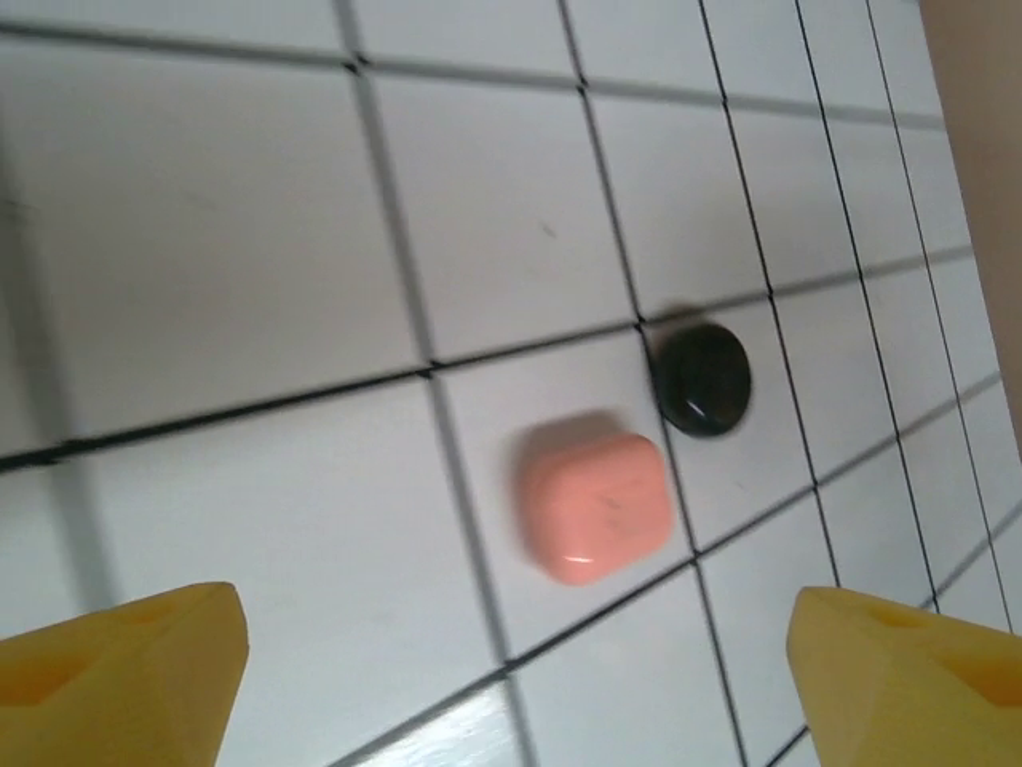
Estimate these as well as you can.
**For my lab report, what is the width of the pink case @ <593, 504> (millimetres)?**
About 55 mm, judging by the image.

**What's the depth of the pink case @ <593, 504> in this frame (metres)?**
I'd say 0.21 m.

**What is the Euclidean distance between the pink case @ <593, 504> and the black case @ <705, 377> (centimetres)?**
The distance is about 8 cm.

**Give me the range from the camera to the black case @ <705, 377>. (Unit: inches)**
Approximately 10 in.

